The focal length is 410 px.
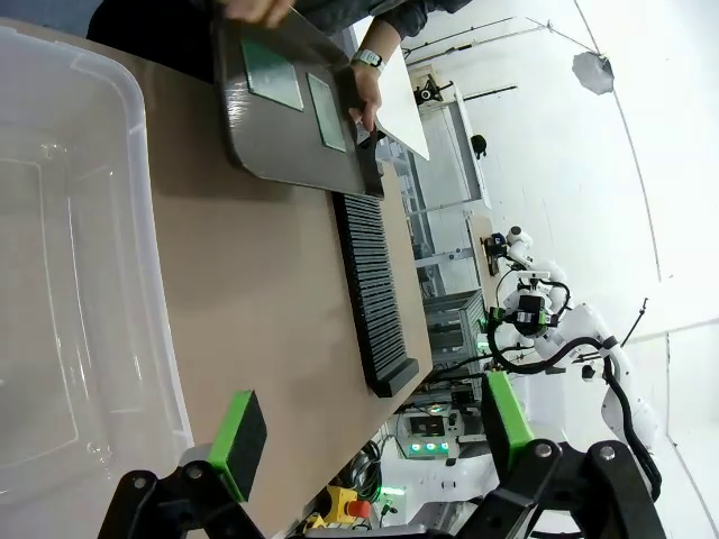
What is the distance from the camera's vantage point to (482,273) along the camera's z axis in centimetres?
250.2

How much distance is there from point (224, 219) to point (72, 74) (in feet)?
0.90

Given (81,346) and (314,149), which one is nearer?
(81,346)

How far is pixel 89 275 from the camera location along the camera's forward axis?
0.30m

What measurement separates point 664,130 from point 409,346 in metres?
3.73

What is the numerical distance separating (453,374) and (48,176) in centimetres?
270.2

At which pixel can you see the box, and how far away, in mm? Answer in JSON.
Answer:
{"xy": [69, 282], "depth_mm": 280}

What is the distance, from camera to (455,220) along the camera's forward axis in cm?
384.9

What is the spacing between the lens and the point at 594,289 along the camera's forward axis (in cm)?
345.8

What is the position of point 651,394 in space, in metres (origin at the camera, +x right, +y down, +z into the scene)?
(3.020, 1.236, 3.330)

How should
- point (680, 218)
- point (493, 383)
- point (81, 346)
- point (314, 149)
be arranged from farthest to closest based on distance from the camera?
point (680, 218)
point (314, 149)
point (81, 346)
point (493, 383)

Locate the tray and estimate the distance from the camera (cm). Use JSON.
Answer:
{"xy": [280, 146], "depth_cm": 50.2}

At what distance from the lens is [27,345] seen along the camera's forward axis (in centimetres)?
23.5

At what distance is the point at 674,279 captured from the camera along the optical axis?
309.3 cm

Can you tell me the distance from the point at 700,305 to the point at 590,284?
1259 mm

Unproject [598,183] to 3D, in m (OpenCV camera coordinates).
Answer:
(2.235, -0.862, 3.300)

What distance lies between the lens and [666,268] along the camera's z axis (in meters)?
3.12

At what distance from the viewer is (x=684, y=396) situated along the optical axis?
3147 millimetres
